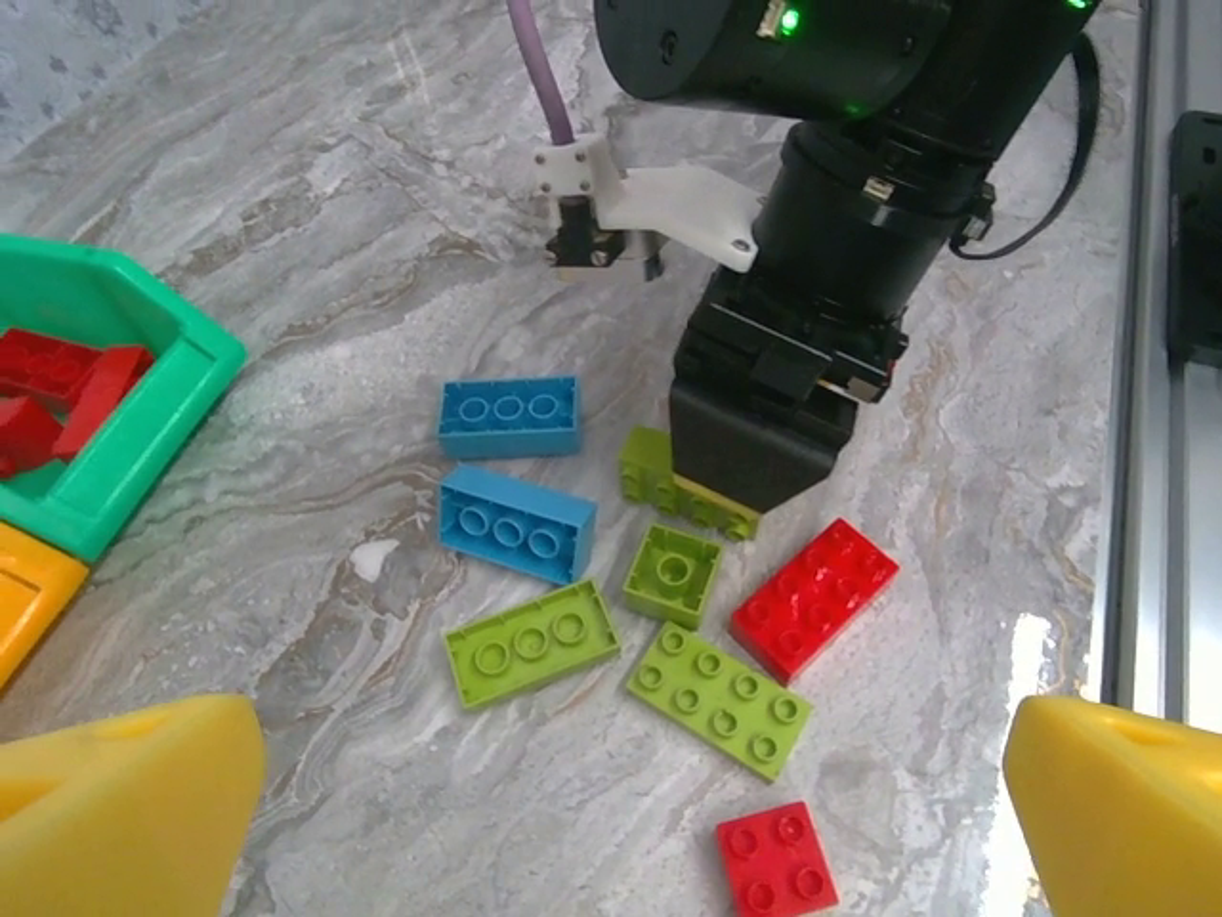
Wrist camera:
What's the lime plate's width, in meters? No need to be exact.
0.03 m
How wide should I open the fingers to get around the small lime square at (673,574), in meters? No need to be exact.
0.03 m
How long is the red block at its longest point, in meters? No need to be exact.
0.07 m
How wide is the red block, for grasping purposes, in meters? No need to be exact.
0.03 m
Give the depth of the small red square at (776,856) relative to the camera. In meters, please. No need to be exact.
0.24 m
